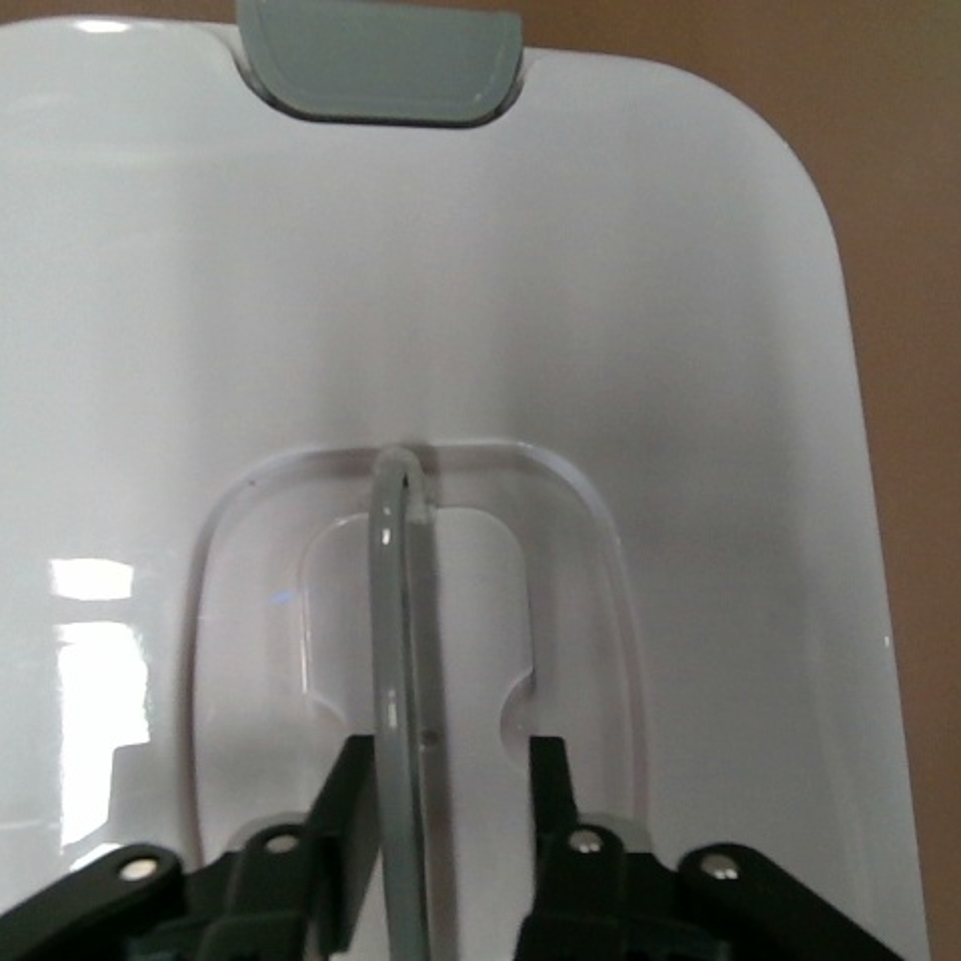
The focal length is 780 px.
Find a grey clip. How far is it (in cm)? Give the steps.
Position in the image: (353, 61)
Endpoints: (246, 55), (518, 69)
Size in pixels = √((518 - 246)² + (69 - 55)²) = 272 px
Physical size ≈ 7.4 cm
Depth = focal length × physical size / size in pixels = 780 × 7.4 / 272 = 21.2 cm
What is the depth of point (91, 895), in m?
0.10
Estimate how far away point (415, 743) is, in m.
0.16
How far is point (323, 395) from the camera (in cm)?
20.5
